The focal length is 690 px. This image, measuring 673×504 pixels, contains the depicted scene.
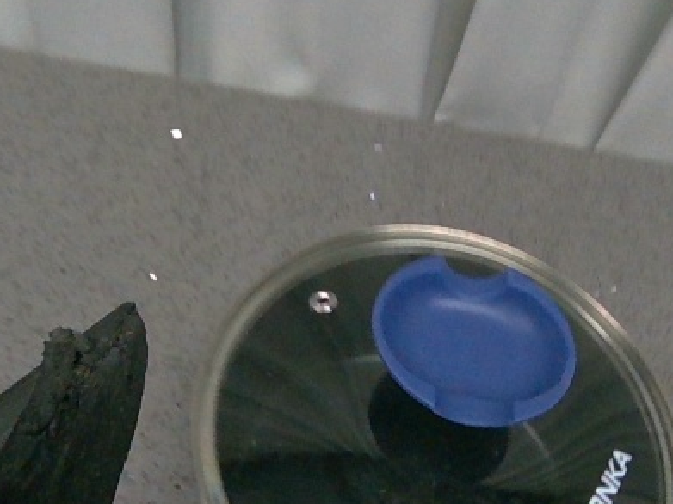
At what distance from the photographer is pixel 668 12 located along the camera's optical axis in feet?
1.415

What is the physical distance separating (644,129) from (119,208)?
1.219 feet

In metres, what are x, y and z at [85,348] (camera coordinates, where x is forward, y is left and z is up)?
(0.088, 0.031, -0.012)

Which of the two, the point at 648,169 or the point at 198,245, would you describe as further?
the point at 648,169

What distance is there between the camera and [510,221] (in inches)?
17.64

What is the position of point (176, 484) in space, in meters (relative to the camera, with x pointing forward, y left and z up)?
(0.303, 0.068, -0.099)

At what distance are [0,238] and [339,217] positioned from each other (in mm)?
194

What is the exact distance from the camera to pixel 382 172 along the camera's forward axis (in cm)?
46.6

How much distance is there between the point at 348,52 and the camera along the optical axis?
1.572 ft

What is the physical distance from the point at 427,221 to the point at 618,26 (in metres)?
0.189

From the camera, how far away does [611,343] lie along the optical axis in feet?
0.834

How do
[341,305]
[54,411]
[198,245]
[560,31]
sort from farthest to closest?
1. [560,31]
2. [198,245]
3. [341,305]
4. [54,411]

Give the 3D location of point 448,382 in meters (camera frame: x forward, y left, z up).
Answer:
(0.195, -0.032, -0.037)

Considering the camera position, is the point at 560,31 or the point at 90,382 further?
the point at 560,31

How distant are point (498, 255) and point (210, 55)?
0.314m

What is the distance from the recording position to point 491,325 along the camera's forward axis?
0.206m

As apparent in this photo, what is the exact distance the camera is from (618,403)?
24.3cm

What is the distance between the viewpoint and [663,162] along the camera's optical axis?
0.514 meters

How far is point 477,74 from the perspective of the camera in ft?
1.551

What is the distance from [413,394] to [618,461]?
0.093 meters

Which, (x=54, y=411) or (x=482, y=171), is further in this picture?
(x=482, y=171)

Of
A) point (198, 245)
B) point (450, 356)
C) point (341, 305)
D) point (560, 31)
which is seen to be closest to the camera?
point (450, 356)

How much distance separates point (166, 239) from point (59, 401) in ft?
1.082
